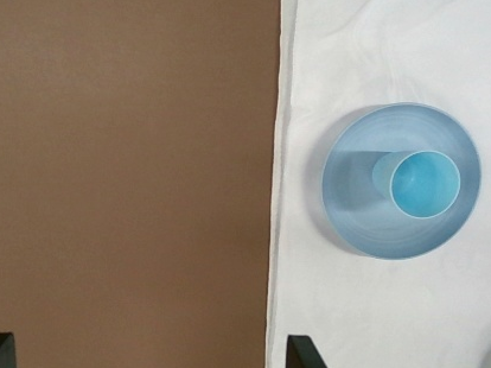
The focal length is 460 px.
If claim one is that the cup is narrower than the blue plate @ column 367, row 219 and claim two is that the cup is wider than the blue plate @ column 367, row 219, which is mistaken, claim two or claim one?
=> claim two
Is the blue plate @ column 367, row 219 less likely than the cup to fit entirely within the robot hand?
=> yes
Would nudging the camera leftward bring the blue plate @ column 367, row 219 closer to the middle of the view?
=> no
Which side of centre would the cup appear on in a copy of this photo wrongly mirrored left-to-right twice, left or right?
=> right
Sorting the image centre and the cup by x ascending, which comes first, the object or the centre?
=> the centre
